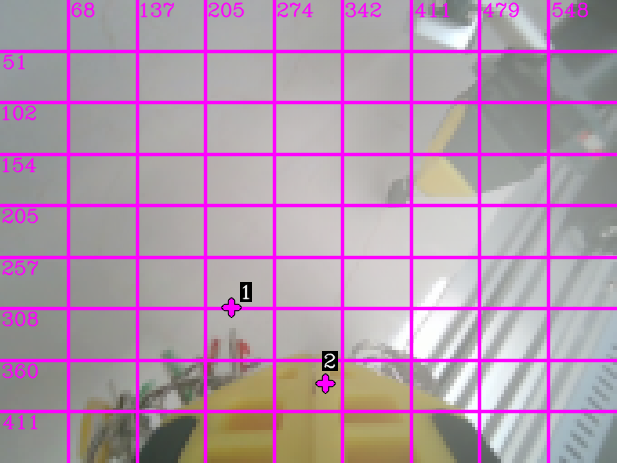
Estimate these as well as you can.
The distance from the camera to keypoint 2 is 7.4 centimetres.
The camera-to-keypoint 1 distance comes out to 27.8 centimetres.
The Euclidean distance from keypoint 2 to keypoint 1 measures 21.4 centimetres.
